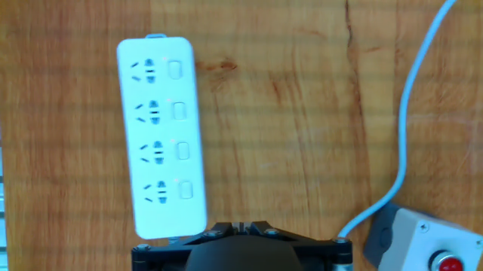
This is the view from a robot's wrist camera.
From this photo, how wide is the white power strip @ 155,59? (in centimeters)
7.5
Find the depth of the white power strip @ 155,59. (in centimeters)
34.7
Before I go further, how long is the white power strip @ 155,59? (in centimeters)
20.7
